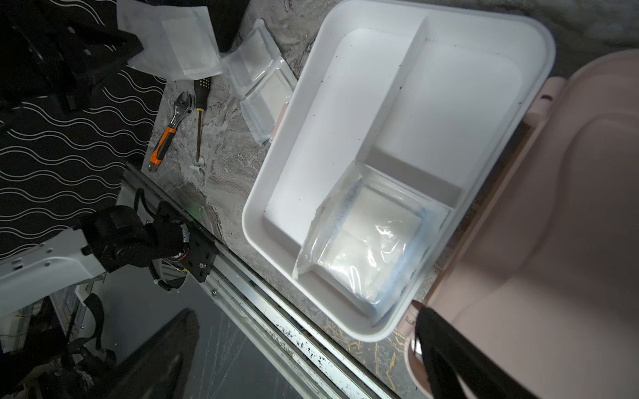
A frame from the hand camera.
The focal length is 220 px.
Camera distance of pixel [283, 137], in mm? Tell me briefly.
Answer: The distance between the lens and pixel [283, 137] is 218 millimetres.
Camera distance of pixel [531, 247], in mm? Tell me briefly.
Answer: The distance between the lens and pixel [531, 247] is 143 millimetres.
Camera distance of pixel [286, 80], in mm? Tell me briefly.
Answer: The distance between the lens and pixel [286, 80] is 363 millimetres.
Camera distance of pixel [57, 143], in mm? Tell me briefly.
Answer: The distance between the lens and pixel [57, 143] is 488 millimetres.
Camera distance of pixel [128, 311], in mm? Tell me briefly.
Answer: The distance between the lens and pixel [128, 311] is 530 millimetres.
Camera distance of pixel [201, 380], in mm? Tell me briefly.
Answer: The distance between the lens and pixel [201, 380] is 405 millimetres.
